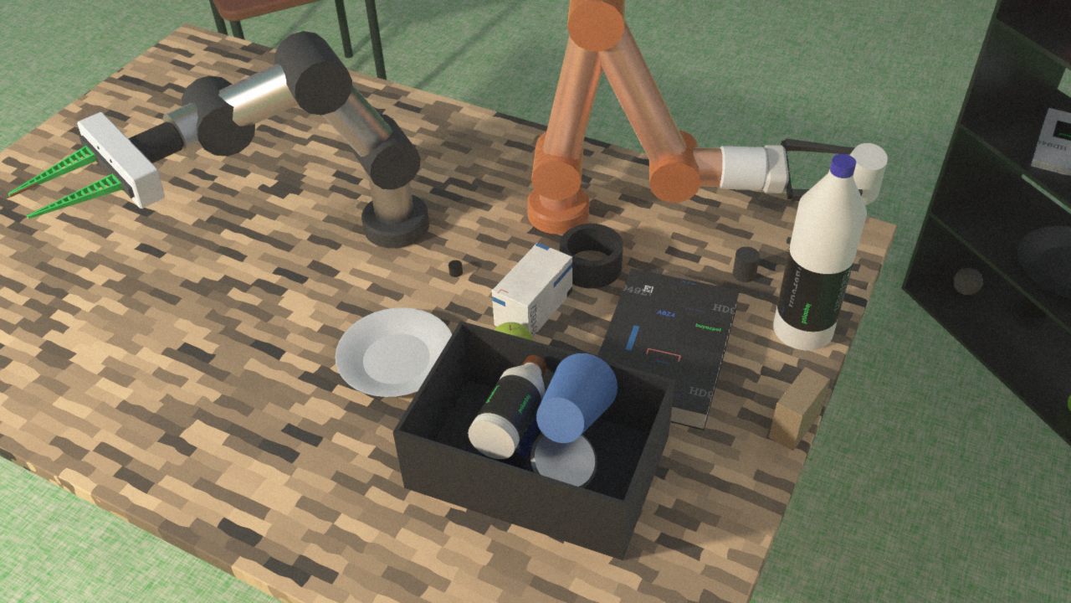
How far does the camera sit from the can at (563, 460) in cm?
123
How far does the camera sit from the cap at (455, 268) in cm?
157
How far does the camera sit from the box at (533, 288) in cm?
145
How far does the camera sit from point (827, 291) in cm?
137
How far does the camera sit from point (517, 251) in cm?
162
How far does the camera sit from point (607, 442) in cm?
135
